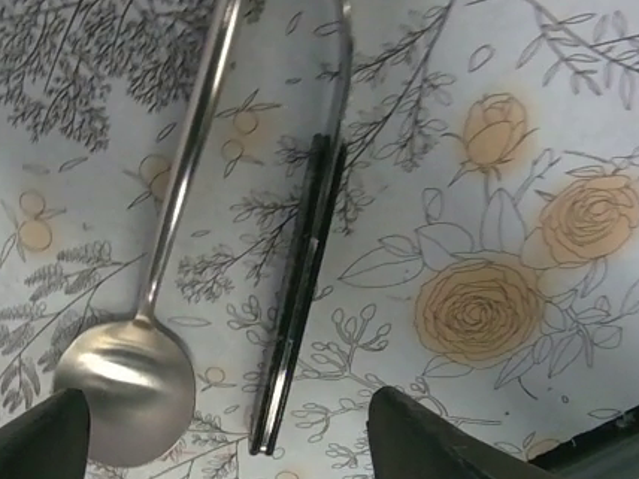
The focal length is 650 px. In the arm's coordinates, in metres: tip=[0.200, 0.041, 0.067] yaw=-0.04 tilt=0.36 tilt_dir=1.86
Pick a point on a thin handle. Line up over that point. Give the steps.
Thin handle: at (191, 141)
Going straight down, the gripper lands at: (255, 276)
Error right in the image ≈ -0.018 m
Error up in the image ≈ 0.043 m
Image right, in the arm's axes = (cos(yaw), sin(yaw)) = (cos(-0.04), sin(-0.04)) = (0.999, -0.040)
Image up, in the arm's axes = (-sin(yaw), cos(yaw)) = (0.040, 0.999)
Move = error right * image right + error up * image up = -0.018 * (0.999, -0.040) + 0.043 * (0.040, 0.999) = (-0.016, 0.044) m
New position = tip + move = (0.200, 0.041) + (-0.016, 0.044) = (0.184, 0.085) m
Length of the move = sqrt((-0.016)^2 + 0.044^2) = 0.047 m
Lined up before the move (within 0.02 m)? 0.047 >= 0.02, so no
